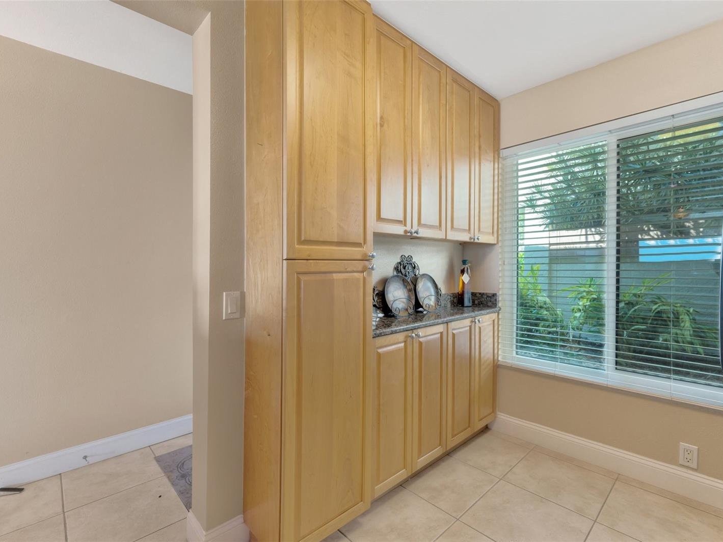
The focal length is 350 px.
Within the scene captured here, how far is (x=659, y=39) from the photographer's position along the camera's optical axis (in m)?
2.06

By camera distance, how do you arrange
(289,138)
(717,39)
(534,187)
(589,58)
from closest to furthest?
(289,138) < (717,39) < (589,58) < (534,187)

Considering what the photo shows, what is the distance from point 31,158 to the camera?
2.19 meters

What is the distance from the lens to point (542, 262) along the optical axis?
2610 millimetres

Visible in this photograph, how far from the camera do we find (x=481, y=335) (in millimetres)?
2547

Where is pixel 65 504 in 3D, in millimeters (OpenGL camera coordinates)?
(-1631, -1287, -1924)

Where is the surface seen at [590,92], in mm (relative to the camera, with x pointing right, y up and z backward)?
(1548, 1208, -2350)

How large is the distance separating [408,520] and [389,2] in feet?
8.72

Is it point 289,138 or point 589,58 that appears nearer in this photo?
point 289,138

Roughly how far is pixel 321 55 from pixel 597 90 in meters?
1.95

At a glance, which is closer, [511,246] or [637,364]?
[637,364]

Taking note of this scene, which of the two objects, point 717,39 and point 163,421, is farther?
point 163,421

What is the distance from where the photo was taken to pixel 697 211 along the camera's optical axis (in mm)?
1997

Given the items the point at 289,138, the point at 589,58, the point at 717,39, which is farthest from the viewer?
the point at 589,58

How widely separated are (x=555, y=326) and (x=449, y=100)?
5.83ft

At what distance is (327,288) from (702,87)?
238 centimetres

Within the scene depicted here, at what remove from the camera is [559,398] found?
244cm

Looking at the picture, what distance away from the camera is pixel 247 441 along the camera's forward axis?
1.63 m

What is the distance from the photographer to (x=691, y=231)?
2020mm

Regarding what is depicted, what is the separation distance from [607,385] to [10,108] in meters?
4.10

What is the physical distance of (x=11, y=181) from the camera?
2.13 meters

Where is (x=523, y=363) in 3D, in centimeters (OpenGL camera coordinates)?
(124, -71, -267)

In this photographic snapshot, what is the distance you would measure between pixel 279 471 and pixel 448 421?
4.05 feet
